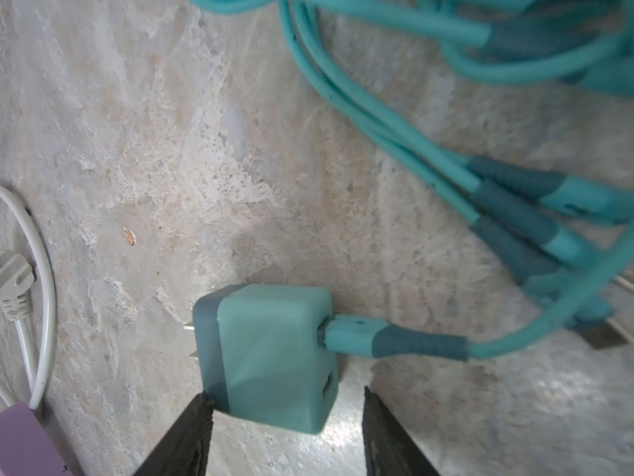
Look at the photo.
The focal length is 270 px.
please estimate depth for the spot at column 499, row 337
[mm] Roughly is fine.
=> 82
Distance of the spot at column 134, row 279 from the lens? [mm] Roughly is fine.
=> 140
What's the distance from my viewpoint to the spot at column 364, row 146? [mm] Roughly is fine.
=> 90
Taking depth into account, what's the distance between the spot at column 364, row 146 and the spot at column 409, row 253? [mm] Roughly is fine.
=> 35
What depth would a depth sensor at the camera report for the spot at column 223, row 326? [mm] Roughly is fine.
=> 84
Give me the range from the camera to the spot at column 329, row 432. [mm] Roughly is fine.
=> 104
